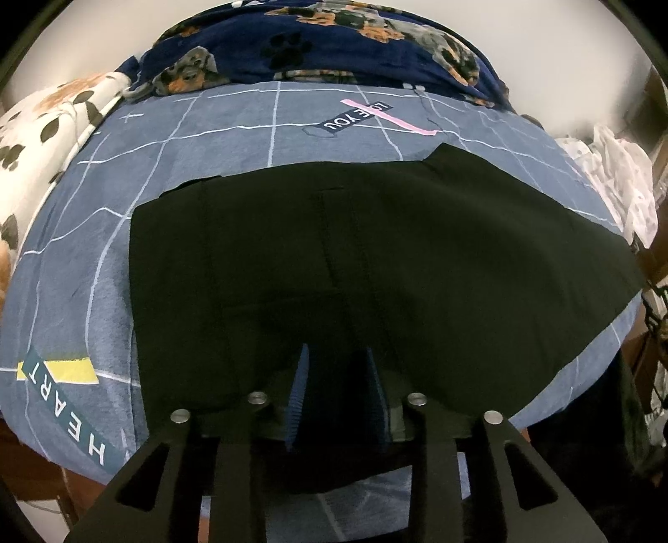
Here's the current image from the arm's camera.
Prompt: quick q: the spot at (386, 198) farther from cam than the spot at (395, 104)? Yes or no?
Response: no

Prompt: So how far away from us is the spot at (464, 320) in this picture? A rough figure will do.
Response: 13 cm

Prompt: How far is the spot at (295, 127) from me, looking through this camera? A rough figure will do.
Response: 25 cm

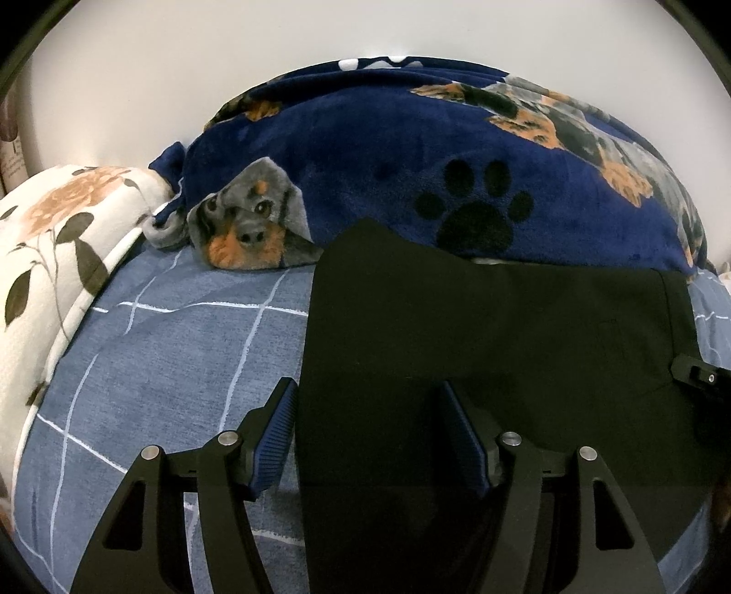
Prompt: quick q: the spot at (216, 458) farther from cam than the spot at (370, 329)? Yes or no?
Response: no

Prompt: So how far away from us is the spot at (415, 354) in this picture? A rough figure will do.
Response: 13 cm

Prompt: How far is the spot at (517, 303) from me, looking through this camera? A rough figure will do.
Response: 15 cm

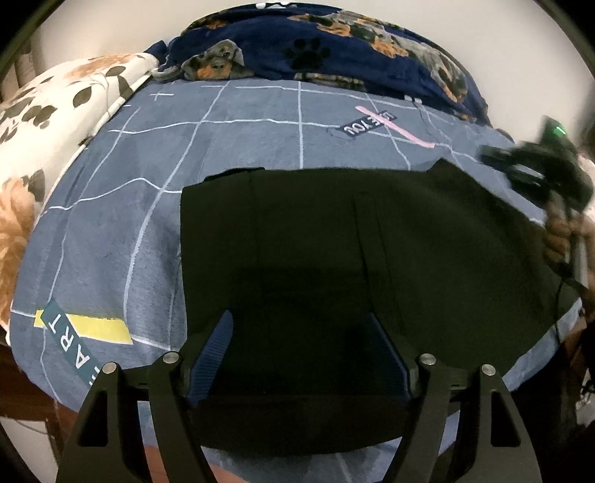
Prompt: quick q: the spot at (252, 154) farther from cam than the spot at (276, 198)? Yes or no?
Response: yes

Prompt: So how far away from us is the spot at (156, 203) in this picture? A rough figure will do.
Response: 16 cm

Prompt: How far is the spot at (178, 177) from me, looking through this camera? A rough figure will do.
Response: 19 cm

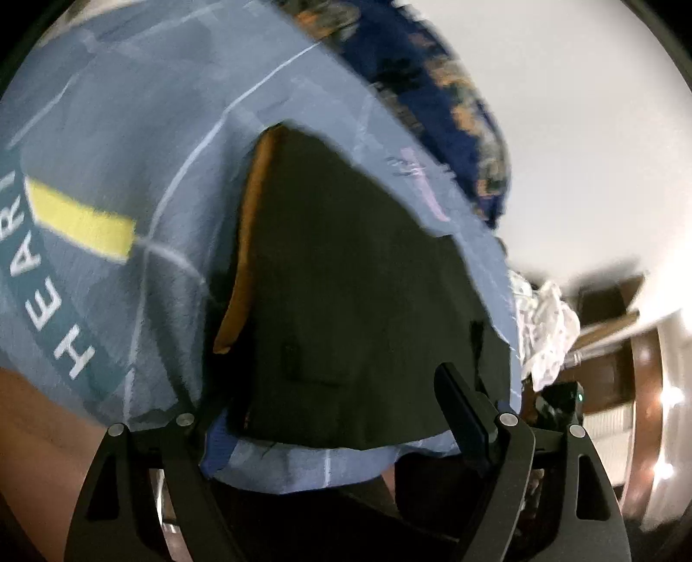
Prompt: quick q: the spot at (527, 456) farther from cam than the spot at (125, 356)? Yes or no?
Response: no

Prompt: So how far away from us is the spot at (342, 70) in this picture? A rough figure will do.
Response: 30 cm

Prompt: How far is the spot at (350, 83) from me, looking through this camera? A rough figure will do.
Response: 30 cm

